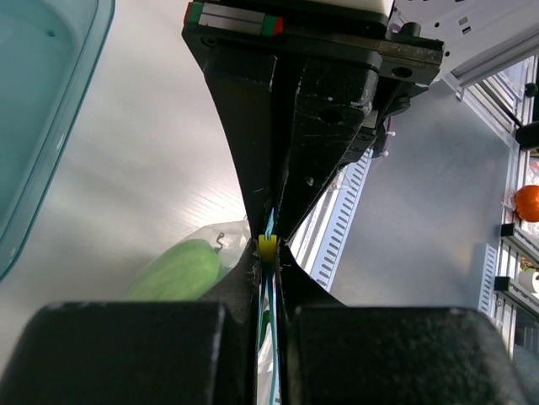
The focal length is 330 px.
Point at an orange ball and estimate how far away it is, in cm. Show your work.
Location: (526, 197)
Opposite edges: (526, 186), (526, 220)
Size in pixels = 220 - 186 = 34 px
True size ~ 8.0 cm
Depth = focal length * true size / size in pixels = 330 * 8.0 / 34 = 77.6 cm
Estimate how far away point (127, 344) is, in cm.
3.2
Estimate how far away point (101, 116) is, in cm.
35.9
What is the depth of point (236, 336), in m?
0.047
